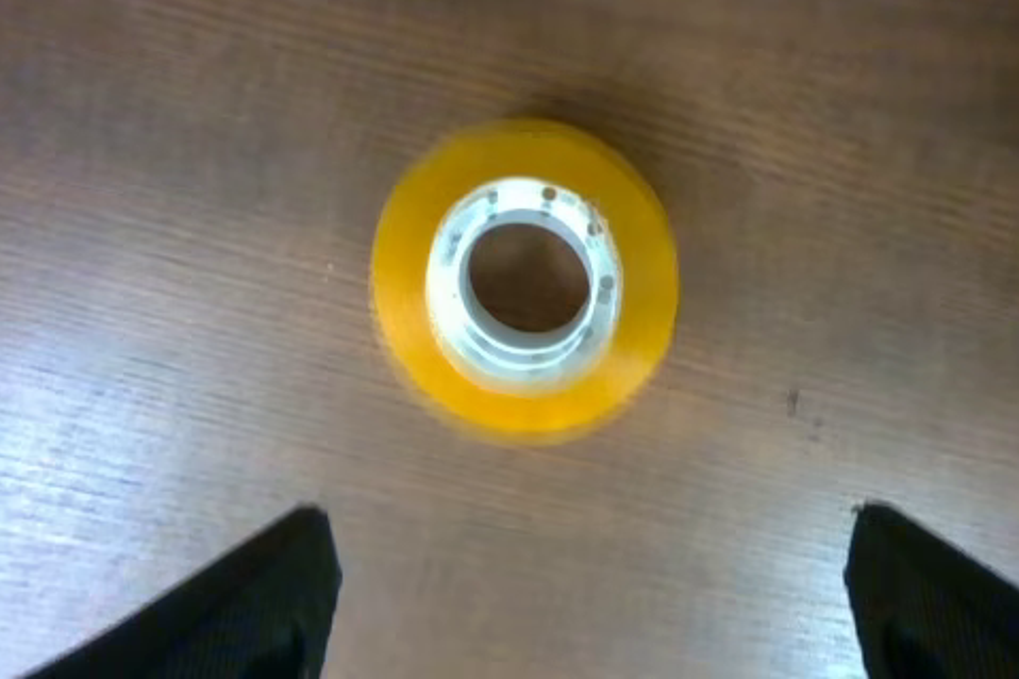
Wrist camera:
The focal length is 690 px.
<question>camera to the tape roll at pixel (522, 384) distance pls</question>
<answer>Its depth is about 12.6 cm.</answer>
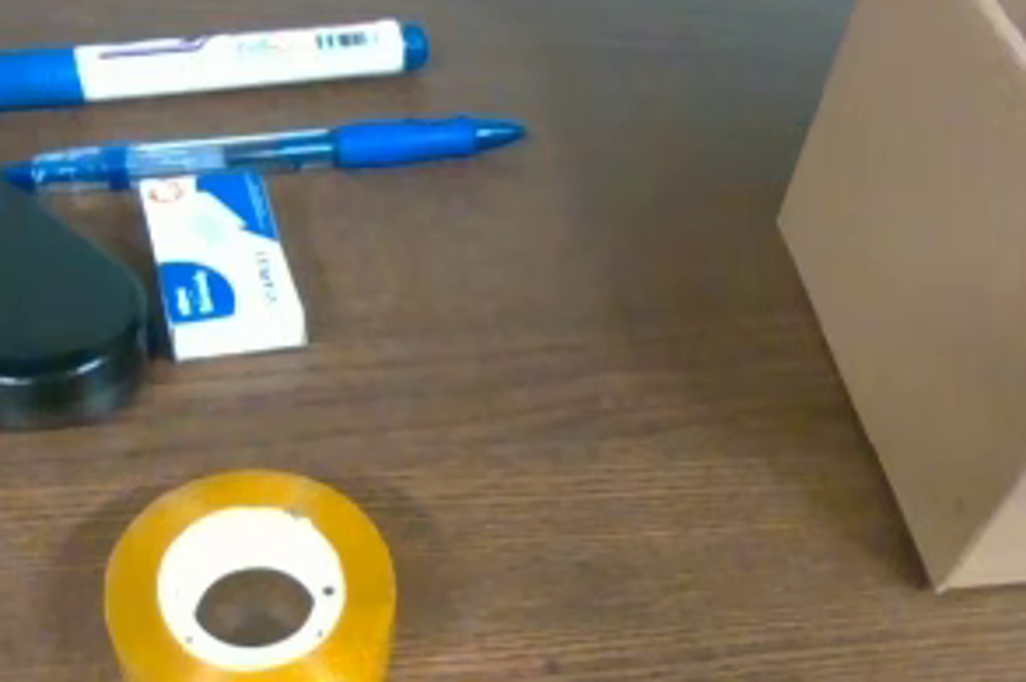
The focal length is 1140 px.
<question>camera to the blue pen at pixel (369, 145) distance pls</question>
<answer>Its depth is about 31.9 cm.</answer>
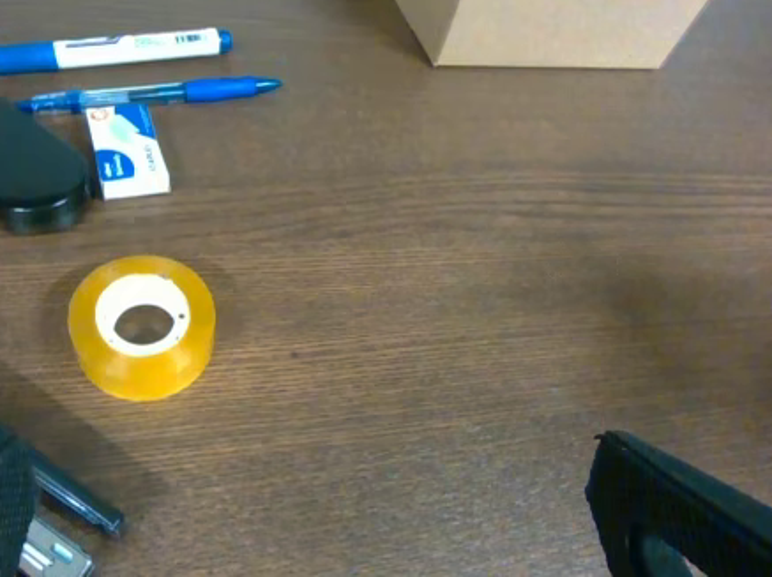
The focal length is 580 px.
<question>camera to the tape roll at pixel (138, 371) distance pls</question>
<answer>Its depth is about 20.6 cm.</answer>
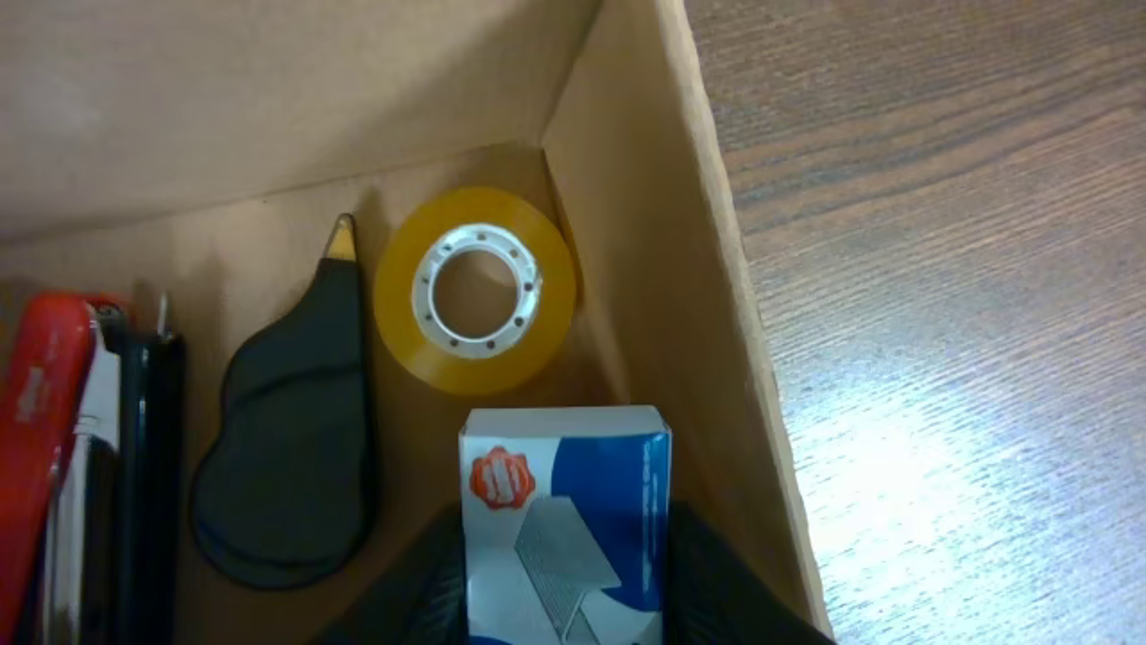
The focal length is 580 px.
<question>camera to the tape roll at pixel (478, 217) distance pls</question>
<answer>Its depth is about 16.1 cm.</answer>
